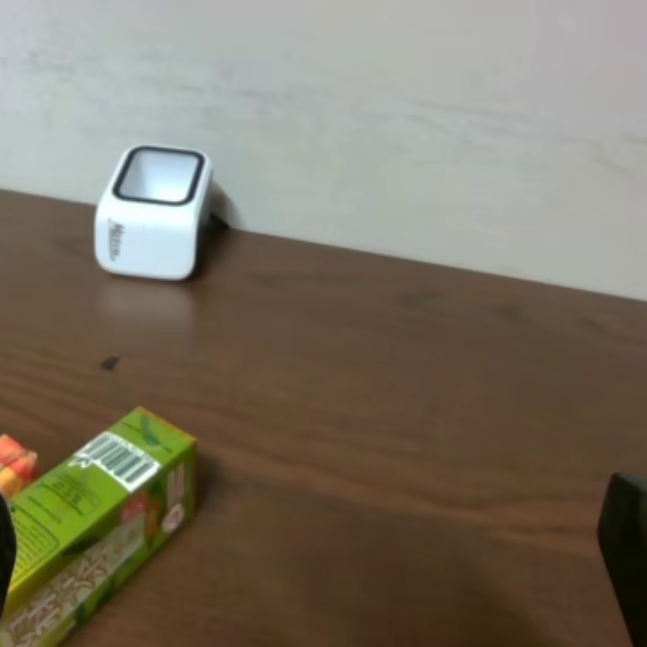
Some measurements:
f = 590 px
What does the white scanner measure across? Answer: 8.8 cm
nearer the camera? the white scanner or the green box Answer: the green box
